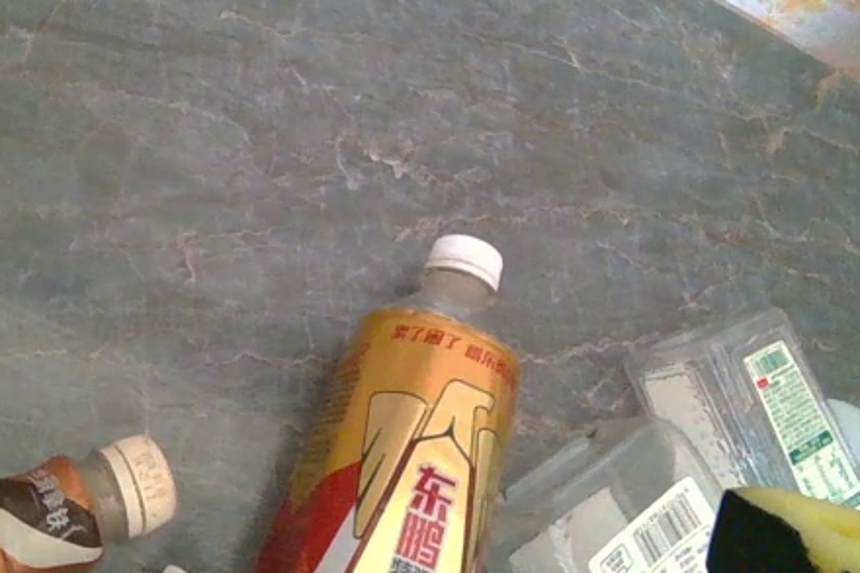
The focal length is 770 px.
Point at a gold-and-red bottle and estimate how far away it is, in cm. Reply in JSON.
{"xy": [366, 566], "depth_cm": 23.0}
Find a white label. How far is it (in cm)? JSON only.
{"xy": [823, 468], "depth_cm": 30.4}
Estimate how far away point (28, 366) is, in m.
0.282
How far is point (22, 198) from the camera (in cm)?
30.3
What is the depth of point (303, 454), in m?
0.280
